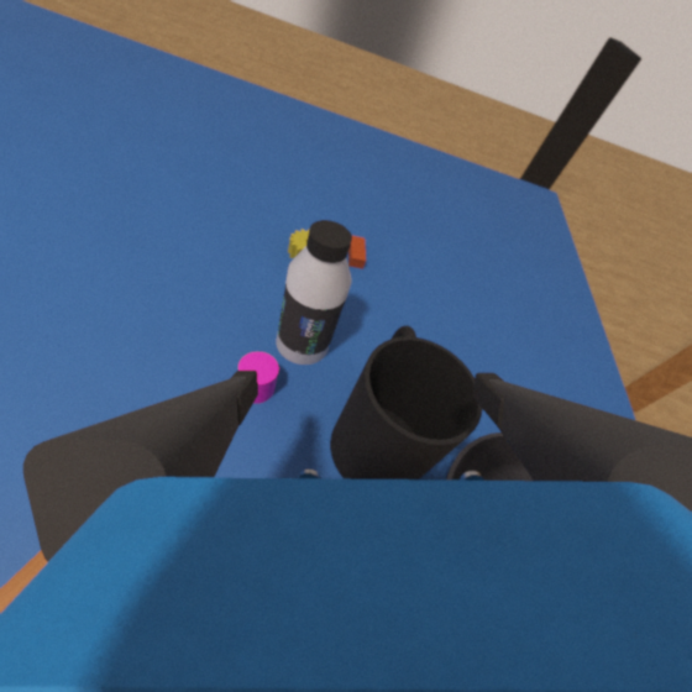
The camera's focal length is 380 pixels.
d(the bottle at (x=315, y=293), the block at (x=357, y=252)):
182 mm
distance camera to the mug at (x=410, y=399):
305 mm
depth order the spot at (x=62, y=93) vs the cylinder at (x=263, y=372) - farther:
the spot at (x=62, y=93)
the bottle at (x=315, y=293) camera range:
273 mm
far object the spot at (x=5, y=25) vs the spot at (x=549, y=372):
the spot at (x=5, y=25)
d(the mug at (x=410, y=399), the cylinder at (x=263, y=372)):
117 mm
